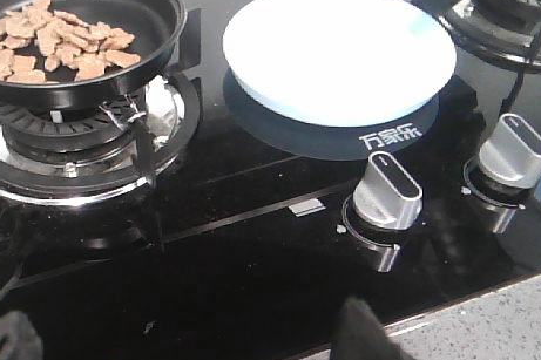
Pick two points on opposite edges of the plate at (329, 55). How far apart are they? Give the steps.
Actual span ≈ 18.4 cm
Opposite edges: (225, 56), (455, 56)
Span in the image = 455 − 225 = 230 px
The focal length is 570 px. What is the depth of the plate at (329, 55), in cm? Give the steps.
Depth = focal length × actual span ÷ span in the image = 570 × 18.4 ÷ 230 = 45.6 cm
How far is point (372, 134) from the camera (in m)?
0.434
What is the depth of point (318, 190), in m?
0.398
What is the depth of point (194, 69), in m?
0.498
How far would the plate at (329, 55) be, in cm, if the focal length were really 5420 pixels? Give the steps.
Depth = focal length × actual span ÷ span in the image = 5420 × 18.4 ÷ 230 = 433.6 cm
